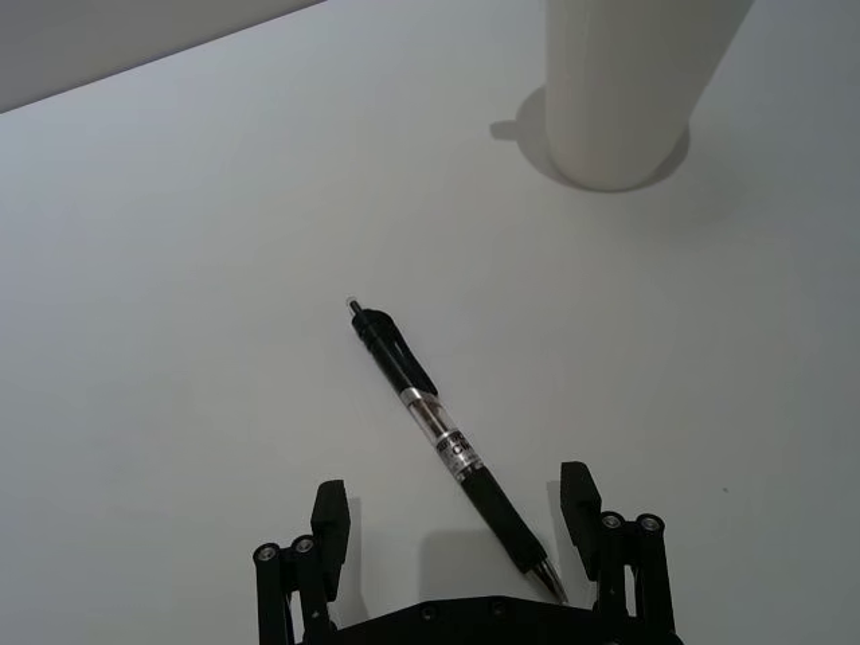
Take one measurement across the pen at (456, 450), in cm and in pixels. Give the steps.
True size ≈ 1.3 cm
Edge pixels: (443, 460), (470, 442)
Apparent size = √((470 - 443)² + (460 - 442)²) = 32 px
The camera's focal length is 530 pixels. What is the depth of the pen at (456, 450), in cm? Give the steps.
Distance from the camera = focal length · true size / apparent size = 530 · 1.3 / 32 = 21.5 cm
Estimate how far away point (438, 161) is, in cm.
28.2
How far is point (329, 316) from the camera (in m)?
0.248
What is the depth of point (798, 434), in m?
0.225
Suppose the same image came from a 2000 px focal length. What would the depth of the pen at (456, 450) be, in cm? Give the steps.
Distance from the camera = focal length · true size / apparent size = 2000 · 1.3 / 32 = 81.2 cm
